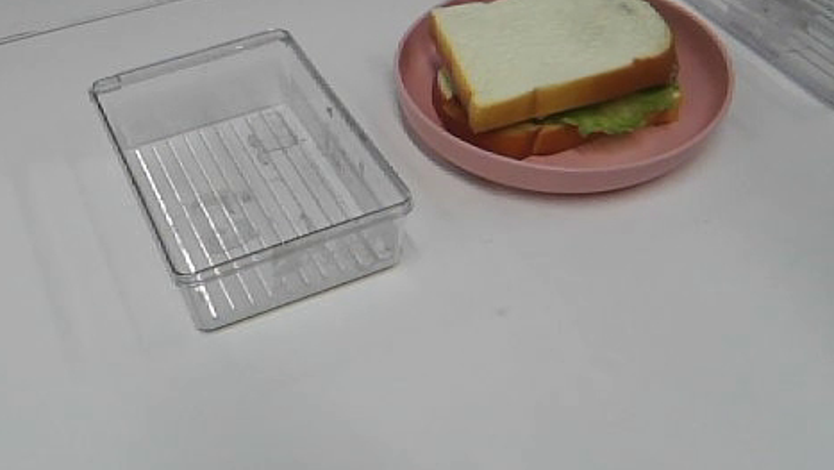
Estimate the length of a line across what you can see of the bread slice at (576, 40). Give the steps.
True span ≈ 13.3 cm
Edges: (450, 72), (661, 19)
Apparent span = √((661 − 450)² + (72 − 19)²) = 218 px
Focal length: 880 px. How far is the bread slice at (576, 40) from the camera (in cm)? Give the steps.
Distance = focal length × true span ÷ apparent span = 880 × 13.3 ÷ 218 = 53.7 cm
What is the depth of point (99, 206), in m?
0.543
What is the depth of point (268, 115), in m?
0.594
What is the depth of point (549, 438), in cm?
41.7
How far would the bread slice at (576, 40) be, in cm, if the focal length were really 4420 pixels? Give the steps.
Distance = focal length × true span ÷ apparent span = 4420 × 13.3 ÷ 218 = 269.7 cm
